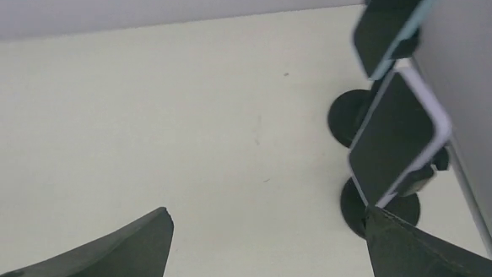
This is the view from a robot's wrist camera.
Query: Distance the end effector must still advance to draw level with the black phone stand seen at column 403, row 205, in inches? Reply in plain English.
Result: The black phone stand seen at column 403, row 205 lies ahead of the gripper tips, along the gripper axis, by 7 inches.
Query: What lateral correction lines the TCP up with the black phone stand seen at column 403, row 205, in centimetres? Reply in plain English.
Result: Taken left-right from the claw, the black phone stand seen at column 403, row 205 is located 18 centimetres right.
